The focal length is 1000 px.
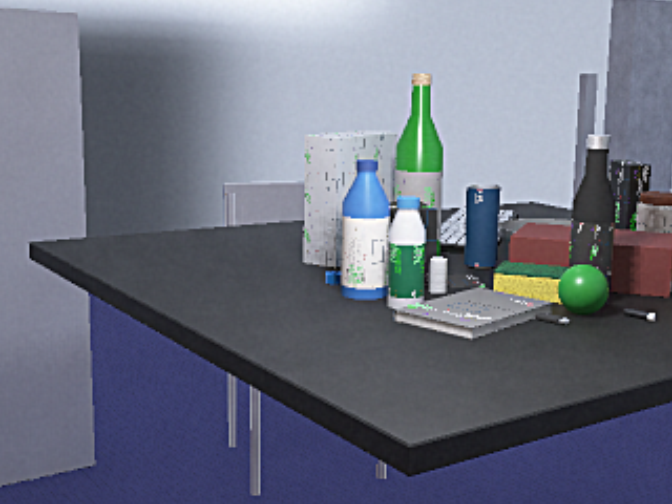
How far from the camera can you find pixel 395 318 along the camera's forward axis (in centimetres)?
125.5

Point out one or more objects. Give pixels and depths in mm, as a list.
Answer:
- book (471, 311): 1244 mm
- bottle (595, 213): 1311 mm

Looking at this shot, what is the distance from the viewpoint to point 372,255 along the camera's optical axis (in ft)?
4.444

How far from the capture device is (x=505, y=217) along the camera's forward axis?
1989 millimetres

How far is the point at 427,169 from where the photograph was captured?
5.113 feet

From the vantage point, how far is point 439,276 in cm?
139.6

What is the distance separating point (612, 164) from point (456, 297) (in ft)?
1.672

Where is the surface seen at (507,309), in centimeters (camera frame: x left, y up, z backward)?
(-21.8, -7.4, -125.6)

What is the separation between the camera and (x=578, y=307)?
1264 millimetres

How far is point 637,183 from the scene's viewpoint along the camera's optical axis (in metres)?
1.602

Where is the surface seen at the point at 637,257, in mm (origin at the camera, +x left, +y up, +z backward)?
(-433, -7, -1396)

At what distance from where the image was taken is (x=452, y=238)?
1.744 m
